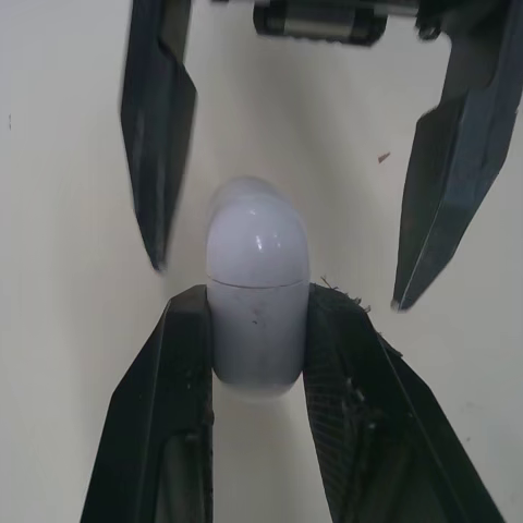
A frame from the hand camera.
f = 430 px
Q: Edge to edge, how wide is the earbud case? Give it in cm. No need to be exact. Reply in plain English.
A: The real width of the earbud case is roughly 2 centimetres.
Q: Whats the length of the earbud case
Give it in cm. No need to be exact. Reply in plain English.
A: The estimate for the length of the earbud case is 4 centimetres.
